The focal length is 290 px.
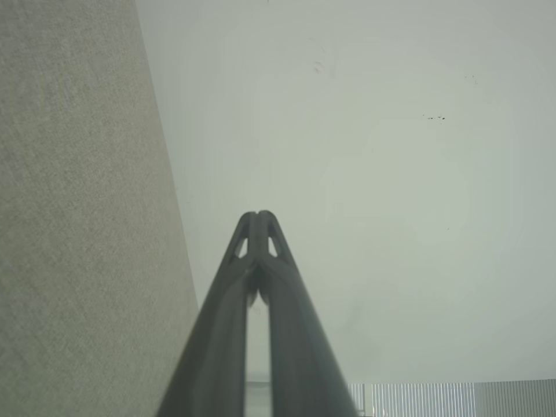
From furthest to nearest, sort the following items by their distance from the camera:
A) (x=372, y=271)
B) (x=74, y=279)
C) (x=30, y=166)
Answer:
(x=372, y=271) > (x=74, y=279) > (x=30, y=166)

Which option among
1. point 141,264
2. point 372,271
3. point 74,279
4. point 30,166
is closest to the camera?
point 30,166

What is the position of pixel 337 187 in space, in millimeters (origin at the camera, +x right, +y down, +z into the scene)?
(139, -50, 663)

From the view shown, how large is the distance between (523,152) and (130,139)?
0.730m

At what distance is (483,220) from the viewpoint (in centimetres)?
67.8

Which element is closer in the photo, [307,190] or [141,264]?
[141,264]

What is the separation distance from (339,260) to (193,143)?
493 mm

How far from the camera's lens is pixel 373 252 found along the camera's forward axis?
0.772 m

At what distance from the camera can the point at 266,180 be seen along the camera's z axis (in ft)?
2.138

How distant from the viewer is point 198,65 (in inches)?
19.82

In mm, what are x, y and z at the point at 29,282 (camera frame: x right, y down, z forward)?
(-146, 44, 157)

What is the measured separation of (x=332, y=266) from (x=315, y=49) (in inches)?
21.77

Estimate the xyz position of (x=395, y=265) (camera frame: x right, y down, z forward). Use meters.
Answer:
(0.313, 0.153, 0.769)

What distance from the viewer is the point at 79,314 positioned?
0.200 m

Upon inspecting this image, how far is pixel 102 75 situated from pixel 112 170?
79mm

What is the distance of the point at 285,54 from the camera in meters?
0.499

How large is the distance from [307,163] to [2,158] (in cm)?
53.9

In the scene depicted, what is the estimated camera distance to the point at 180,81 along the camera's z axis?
0.519m

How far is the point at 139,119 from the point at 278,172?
15.00 inches

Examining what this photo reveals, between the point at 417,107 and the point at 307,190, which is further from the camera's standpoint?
the point at 307,190

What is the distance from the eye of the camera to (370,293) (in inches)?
32.45

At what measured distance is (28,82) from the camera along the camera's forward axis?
150 millimetres

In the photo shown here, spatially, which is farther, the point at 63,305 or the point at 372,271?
the point at 372,271
